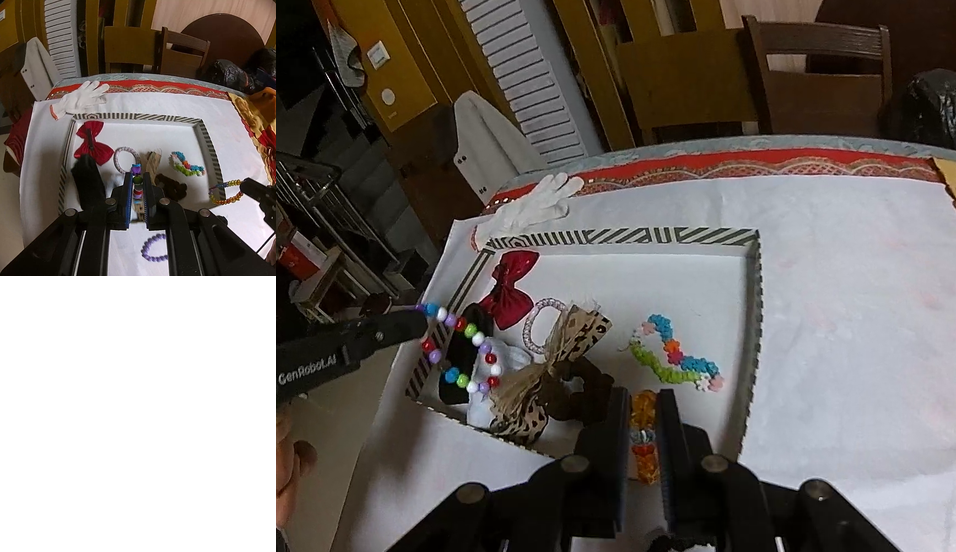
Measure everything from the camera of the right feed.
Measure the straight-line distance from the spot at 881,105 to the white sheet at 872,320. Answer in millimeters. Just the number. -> 760
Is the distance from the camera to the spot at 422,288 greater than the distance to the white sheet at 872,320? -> yes
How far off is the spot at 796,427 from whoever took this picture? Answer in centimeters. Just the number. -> 20.0
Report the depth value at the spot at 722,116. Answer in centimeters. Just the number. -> 81.5
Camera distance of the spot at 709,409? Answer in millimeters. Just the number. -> 229
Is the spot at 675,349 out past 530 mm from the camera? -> no
